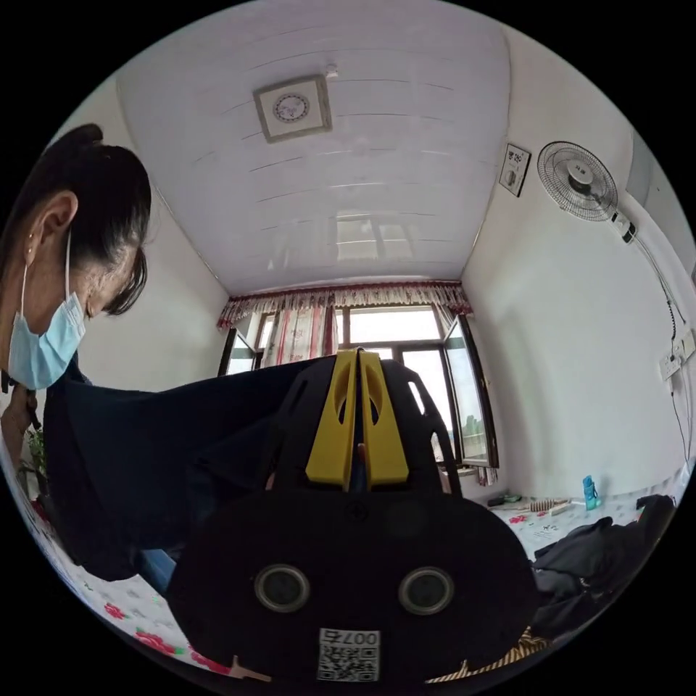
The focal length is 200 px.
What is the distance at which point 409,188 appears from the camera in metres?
1.51

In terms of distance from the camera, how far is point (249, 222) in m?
1.76

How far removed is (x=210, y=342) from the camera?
7.703 feet

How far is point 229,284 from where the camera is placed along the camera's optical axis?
2.56 m

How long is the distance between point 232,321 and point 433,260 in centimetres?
285.6

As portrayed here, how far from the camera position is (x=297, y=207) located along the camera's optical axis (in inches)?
66.43

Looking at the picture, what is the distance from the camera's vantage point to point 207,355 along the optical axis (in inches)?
89.72

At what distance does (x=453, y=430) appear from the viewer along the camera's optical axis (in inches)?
82.47

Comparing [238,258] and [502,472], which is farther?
[238,258]

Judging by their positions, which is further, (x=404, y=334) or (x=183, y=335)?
(x=404, y=334)

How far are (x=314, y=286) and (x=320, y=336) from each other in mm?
772

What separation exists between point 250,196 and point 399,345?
2397mm

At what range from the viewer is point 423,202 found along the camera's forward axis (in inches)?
64.29

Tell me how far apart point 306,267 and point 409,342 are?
1634 mm

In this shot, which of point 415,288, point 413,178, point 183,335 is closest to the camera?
point 413,178

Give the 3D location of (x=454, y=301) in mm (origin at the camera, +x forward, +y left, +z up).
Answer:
(2493, -1447, 712)

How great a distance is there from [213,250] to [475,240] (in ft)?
10.64

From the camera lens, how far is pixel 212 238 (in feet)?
6.08

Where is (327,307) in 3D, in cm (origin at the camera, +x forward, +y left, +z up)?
(260.2, 28.1, 61.8)

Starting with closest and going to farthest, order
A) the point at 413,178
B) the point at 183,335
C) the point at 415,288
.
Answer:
the point at 413,178
the point at 183,335
the point at 415,288

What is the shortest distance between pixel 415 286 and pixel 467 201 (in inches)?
52.00

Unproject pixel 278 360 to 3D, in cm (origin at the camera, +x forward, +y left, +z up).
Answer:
(239.9, 86.0, -7.9)

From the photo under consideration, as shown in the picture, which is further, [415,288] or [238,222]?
[415,288]
